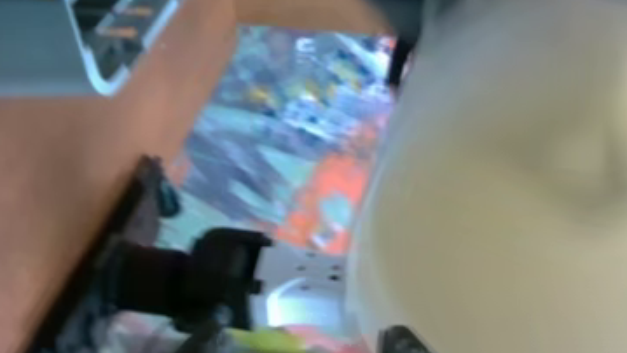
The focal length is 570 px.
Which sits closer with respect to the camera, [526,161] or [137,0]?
[526,161]

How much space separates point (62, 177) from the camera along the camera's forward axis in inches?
18.81

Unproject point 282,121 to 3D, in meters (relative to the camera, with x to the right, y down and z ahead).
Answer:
(-0.065, -0.114, 1.165)

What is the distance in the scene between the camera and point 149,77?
0.633 m

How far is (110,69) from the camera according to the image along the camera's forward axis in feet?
1.169

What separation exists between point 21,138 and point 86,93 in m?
0.122

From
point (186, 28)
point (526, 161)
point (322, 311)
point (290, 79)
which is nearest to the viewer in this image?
point (526, 161)

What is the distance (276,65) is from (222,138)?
19.1 cm

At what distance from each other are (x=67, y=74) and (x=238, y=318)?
0.252 m

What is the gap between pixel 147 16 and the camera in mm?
407

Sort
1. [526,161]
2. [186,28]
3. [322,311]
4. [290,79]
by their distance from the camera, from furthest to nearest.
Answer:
[290,79]
[186,28]
[322,311]
[526,161]

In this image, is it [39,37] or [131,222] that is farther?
[131,222]

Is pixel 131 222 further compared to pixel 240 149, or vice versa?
pixel 240 149

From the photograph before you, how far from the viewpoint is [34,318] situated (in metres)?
0.460

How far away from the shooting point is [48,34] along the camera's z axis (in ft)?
0.991

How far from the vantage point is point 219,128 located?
45.80 inches

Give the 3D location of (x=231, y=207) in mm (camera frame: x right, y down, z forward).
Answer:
(-175, 64, 1210)

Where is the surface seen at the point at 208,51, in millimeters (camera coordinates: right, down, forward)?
(-154, -183, 822)

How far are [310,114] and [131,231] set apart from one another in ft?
2.075

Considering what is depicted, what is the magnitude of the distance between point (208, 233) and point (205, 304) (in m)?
0.065

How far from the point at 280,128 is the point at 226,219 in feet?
0.744

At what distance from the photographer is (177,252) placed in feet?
1.723

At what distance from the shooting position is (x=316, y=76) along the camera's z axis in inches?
44.63
